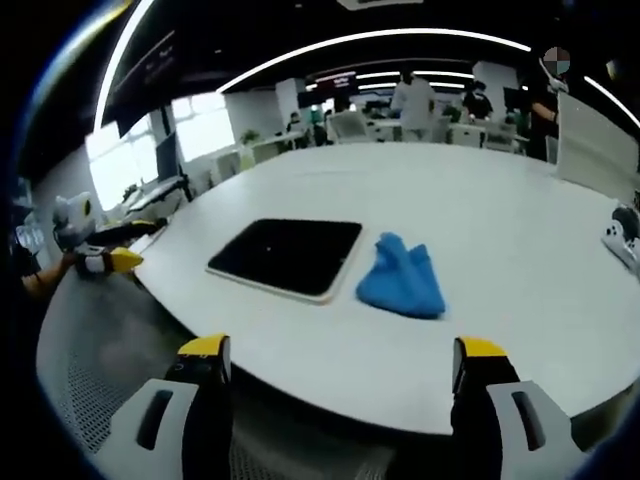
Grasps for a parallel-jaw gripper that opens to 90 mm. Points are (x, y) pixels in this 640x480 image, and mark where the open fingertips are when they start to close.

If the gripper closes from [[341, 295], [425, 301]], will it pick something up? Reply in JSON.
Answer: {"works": false, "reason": "finger_hits_object"}

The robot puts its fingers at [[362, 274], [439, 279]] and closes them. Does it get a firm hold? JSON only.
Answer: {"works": true}

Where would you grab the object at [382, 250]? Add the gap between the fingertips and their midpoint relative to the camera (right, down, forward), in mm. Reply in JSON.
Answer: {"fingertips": [[362, 273], [439, 279]], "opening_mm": 90, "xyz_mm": [78, 36, 228]}

